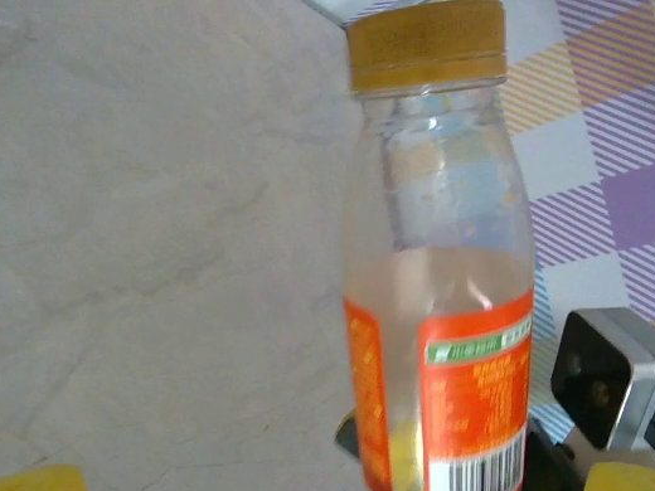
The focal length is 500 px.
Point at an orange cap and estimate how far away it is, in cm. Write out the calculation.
Position in the image: (440, 43)
Edge pixels: (349, 53), (503, 37)
Size in the image = √((503 − 349)² + (53 − 37)²) = 155 px
Actual size ≈ 4.0 cm
Depth = focal length × actual size / size in the image = 500 × 4.0 / 155 = 12.9 cm
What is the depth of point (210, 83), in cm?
43.0
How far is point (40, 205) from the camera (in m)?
0.288
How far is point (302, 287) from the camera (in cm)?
48.1
